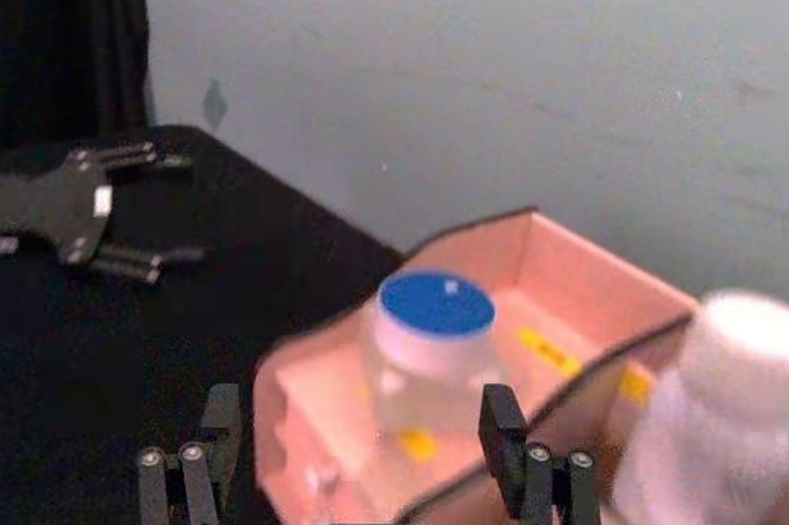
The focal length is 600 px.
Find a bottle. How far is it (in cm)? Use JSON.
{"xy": [710, 457], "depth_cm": 18.4}
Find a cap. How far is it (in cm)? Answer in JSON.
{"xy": [751, 358], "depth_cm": 17.2}
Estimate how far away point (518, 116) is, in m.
0.437
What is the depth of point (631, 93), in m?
0.367
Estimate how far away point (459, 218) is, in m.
0.512
